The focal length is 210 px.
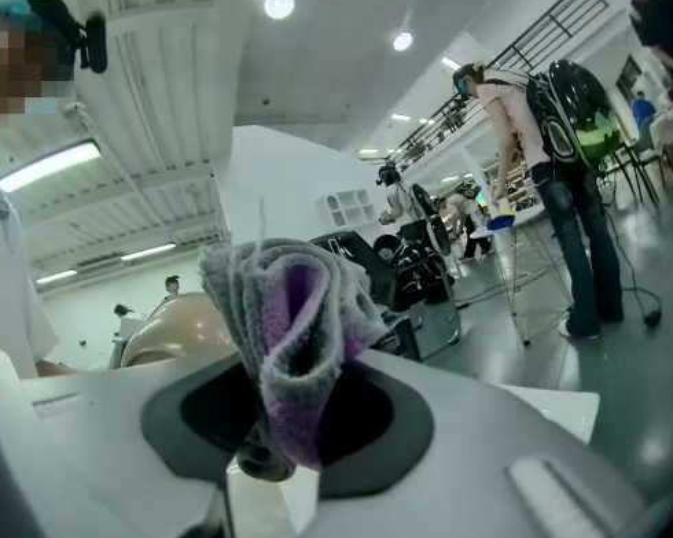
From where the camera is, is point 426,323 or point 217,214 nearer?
point 426,323

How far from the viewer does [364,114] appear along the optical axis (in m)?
6.710

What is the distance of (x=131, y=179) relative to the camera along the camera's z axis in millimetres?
1530

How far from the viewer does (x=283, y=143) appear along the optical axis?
334.5cm

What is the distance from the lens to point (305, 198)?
3.303 m

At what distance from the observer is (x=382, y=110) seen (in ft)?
20.441

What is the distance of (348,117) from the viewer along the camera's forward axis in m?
6.990

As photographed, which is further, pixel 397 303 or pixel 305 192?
pixel 305 192

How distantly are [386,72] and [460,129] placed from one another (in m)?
3.012

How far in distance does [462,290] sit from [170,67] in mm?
3685

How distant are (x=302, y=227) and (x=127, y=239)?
11.831 ft

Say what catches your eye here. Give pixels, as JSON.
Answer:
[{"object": "bowl", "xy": [176, 331]}, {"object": "cloth", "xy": [290, 316]}]

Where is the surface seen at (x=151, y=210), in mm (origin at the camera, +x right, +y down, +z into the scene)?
(-2966, -892, 2464)

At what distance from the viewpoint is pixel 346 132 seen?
762.4 cm

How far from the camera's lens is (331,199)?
3366mm

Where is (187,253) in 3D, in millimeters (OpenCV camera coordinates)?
(-3877, -334, 4576)

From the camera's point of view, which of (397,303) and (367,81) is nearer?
(397,303)

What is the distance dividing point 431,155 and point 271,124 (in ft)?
17.315
